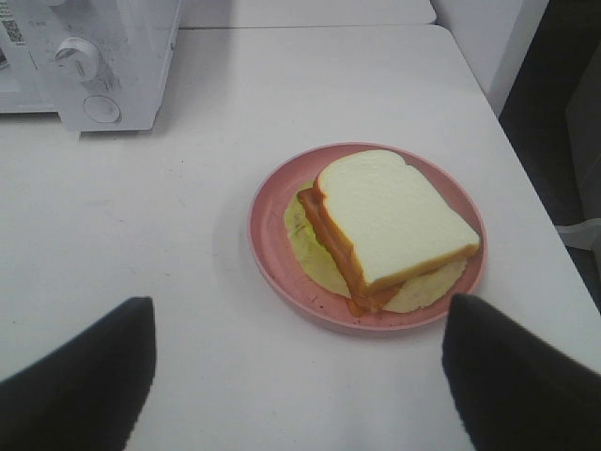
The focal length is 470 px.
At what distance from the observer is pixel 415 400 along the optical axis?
349 mm

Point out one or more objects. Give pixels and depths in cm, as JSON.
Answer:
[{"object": "pink plate", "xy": [268, 236], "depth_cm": 42.6}, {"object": "sandwich", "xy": [386, 226], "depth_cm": 38.6}]

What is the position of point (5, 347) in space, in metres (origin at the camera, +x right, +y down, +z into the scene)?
(-0.233, 0.110, 0.373)

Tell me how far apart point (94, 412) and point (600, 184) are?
5.000ft

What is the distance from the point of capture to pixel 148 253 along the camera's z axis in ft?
1.414

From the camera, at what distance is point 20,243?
43.7 centimetres

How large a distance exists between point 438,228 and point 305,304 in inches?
4.95

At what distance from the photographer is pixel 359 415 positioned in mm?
342

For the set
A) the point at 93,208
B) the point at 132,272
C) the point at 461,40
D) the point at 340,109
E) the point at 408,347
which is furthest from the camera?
the point at 461,40

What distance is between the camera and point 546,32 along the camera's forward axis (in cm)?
205.1

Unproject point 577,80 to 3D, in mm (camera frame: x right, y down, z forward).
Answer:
(1066, -488, 1822)

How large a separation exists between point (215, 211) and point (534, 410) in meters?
0.402

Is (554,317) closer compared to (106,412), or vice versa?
(106,412)

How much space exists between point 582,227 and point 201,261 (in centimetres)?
108.5

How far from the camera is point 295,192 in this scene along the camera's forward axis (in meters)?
0.458

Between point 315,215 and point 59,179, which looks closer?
point 315,215

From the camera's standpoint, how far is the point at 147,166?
503 millimetres

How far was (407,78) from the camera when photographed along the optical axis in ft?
2.022
